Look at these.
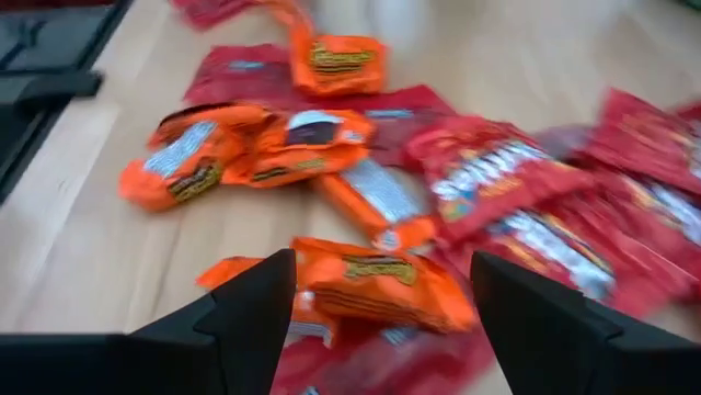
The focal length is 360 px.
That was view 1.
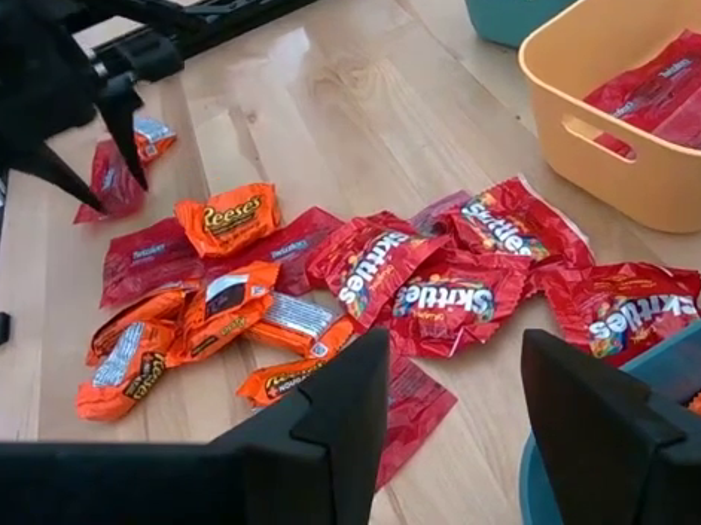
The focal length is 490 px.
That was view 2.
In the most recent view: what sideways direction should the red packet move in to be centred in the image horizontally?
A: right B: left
A
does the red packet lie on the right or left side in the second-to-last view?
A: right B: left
A
